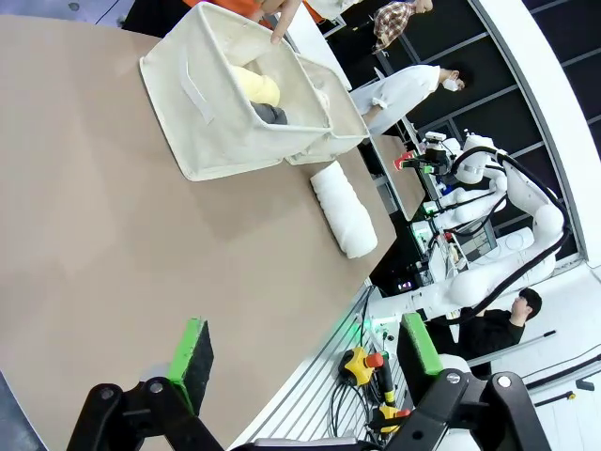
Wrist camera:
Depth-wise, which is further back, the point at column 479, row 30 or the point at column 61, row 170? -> The point at column 479, row 30
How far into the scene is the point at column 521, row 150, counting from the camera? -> Approximately 3416 mm
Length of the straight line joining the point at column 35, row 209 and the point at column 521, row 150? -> Approximately 4407 mm
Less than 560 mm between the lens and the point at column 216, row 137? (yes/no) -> Yes
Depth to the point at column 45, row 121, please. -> Approximately 282 mm
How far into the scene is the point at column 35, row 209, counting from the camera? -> Approximately 252 mm
